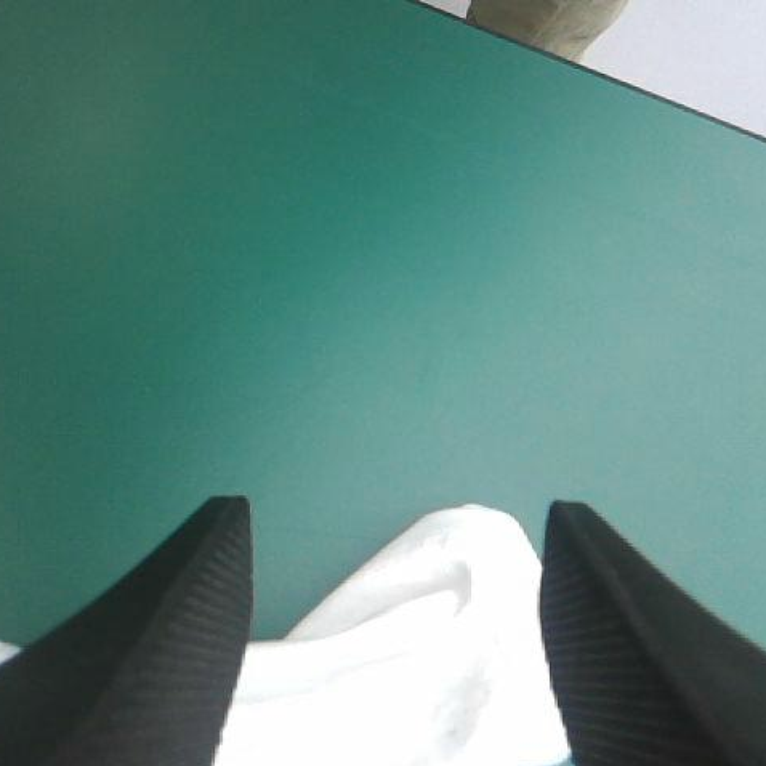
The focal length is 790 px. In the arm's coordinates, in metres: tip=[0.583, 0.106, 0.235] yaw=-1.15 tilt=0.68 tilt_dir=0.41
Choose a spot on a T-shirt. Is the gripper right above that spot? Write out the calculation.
T-shirt: at (422, 643)
Going straight down, the gripper lands at: (384, 583)
Error right in the image ≈ 0.013 m
Error up in the image ≈ -0.019 m
Image right, in the arm's axes = (cos(yaw), sin(yaw)) = (cos(-1.15), sin(-1.15)) = (0.408, -0.913)
Image up, in the arm's axes = (-sin(yaw), cos(yaw)) = (0.913, 0.408)
Move = error right · image right + error up · image up = 0.013 · (0.408, -0.913) + (-0.019) · (0.913, 0.408) = (-0.012, -0.020) m
Target = tip + move = (0.583, 0.106) + (-0.012, -0.020) = (0.571, 0.086) m
Length of the move = √((-0.012)² + (-0.020)²) = 0.023 m
Lined up (within 0.02 m)? 0.023 ≥ 0.02, so no
